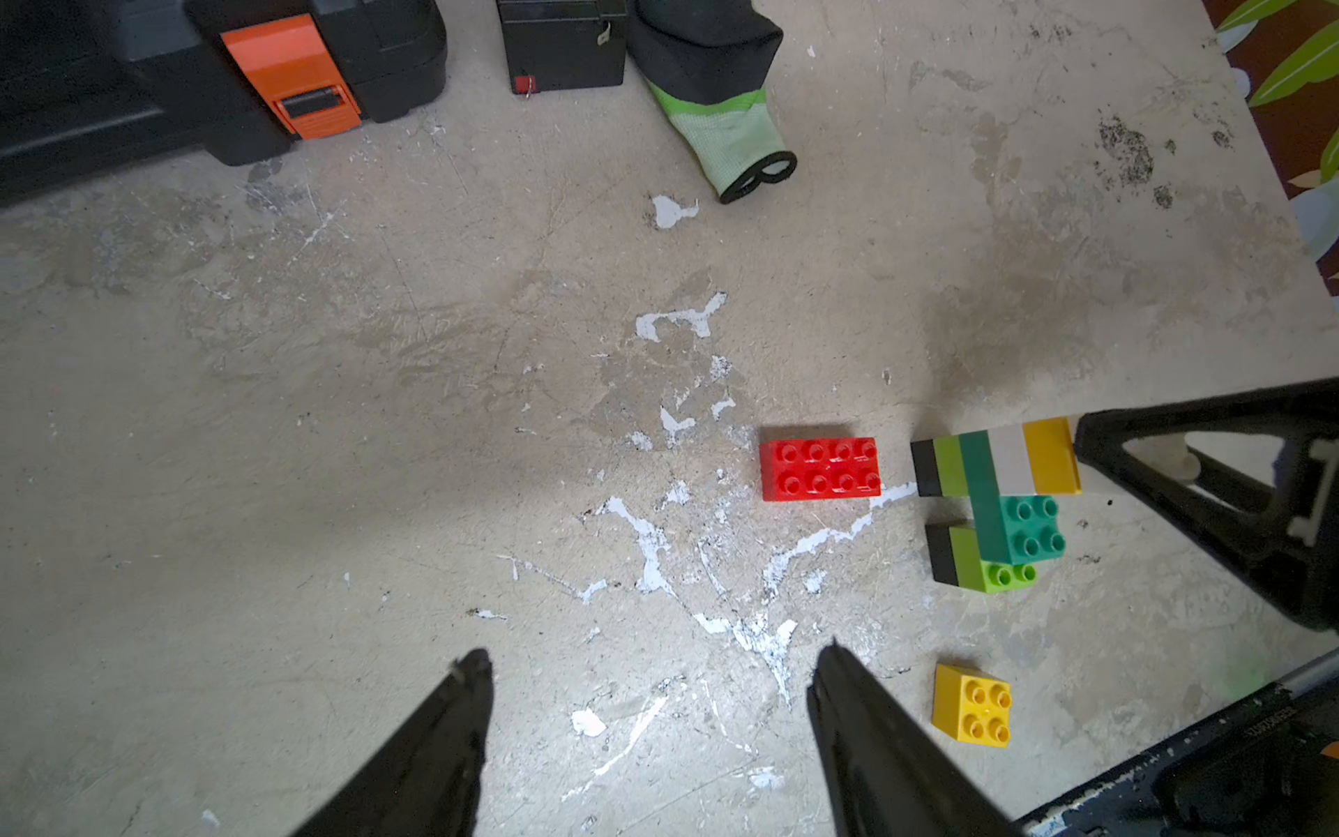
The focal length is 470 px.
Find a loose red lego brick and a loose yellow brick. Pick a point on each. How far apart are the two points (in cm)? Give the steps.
Loose red lego brick: at (819, 468), depth ≈ 26.2 cm
Loose yellow brick: at (970, 705), depth ≈ 25.6 cm
Difference across the image ≈ 14.5 cm
Depth difference = 26.2 - 25.6 = 0.6 cm
Distance = √(difference across the image² + depth difference²) = √(14.5² + 0.6²) = 14.5 cm
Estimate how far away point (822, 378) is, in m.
0.293
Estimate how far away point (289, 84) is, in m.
0.217
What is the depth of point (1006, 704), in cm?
25.8
